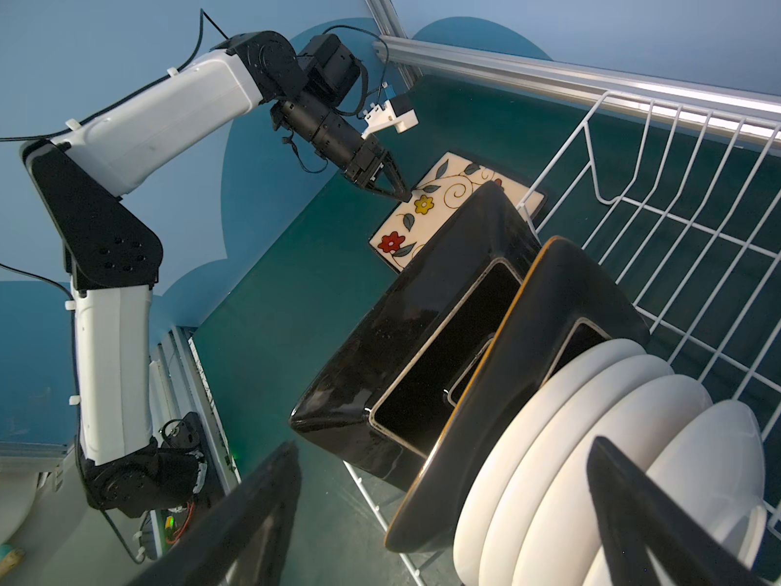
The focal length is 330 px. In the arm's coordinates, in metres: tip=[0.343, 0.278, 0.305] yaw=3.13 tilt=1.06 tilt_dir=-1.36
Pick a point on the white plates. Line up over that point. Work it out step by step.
White plates: at (548, 457)
Where the gripper would land: (505, 476)
Offset right in the picture ≈ 0.024 m
Offset up in the picture ≈ 0.008 m
Picture right, in the arm's axes = (cos(yaw), sin(yaw)) = (cos(3.13), sin(3.13)) = (-1.000, 0.012)
Picture up, in the arm's axes = (-sin(yaw), cos(yaw)) = (-0.012, -1.000)
Move = offset right × picture right + offset up × picture up = 0.024 × (-1.000, 0.012) + 0.008 × (-0.012, -1.000) = (-0.024, -0.008) m
New position = tip + move = (0.343, 0.278) + (-0.024, -0.008) = (0.319, 0.270) m
Length of the move = √((-0.024)² + (-0.008)²) = 0.025 m
Lined up before the move (within 0.02 m)? 0.025 ≥ 0.02, so no
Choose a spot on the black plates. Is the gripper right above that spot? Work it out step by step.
Black plates: at (421, 314)
Where the gripper would land: (505, 476)
Offset right in the picture ≈ -0.045 m
Offset up in the picture ≈ 0.090 m
Picture right, in the arm's axes = (cos(yaw), sin(yaw)) = (cos(3.13), sin(3.13)) = (-1.000, 0.012)
Picture up, in the arm's axes = (-sin(yaw), cos(yaw)) = (-0.012, -1.000)
Move = offset right × picture right + offset up × picture up = -0.045 × (-1.000, 0.012) + 0.090 × (-0.012, -1.000) = (0.044, -0.091) m
New position = tip + move = (0.343, 0.278) + (0.044, -0.091) = (0.387, 0.187) m
Length of the move = √(0.044² + (-0.091)²) = 0.101 m
Lined up (within 0.02 m)? 0.101 ≥ 0.02, so no
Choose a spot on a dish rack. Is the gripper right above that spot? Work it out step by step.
Dish rack: at (715, 218)
Where the gripper would land: (505, 476)
Offset right in the picture ≈ 0.222 m
Offset up in the picture ≈ 0.233 m
Picture right, in the arm's axes = (cos(yaw), sin(yaw)) = (cos(3.13), sin(3.13)) = (-1.000, 0.012)
Picture up, in the arm's axes = (-sin(yaw), cos(yaw)) = (-0.012, -1.000)
Move = offset right × picture right + offset up × picture up = 0.222 × (-1.000, 0.012) + 0.233 × (-0.012, -1.000) = (-0.225, -0.230) m
New position = tip + move = (0.343, 0.278) + (-0.225, -0.230) = (0.118, 0.048) m
Length of the move = √((-0.225)² + (-0.230)²) = 0.322 m
Lined up (within 0.02 m)? 0.322 ≥ 0.02, so no
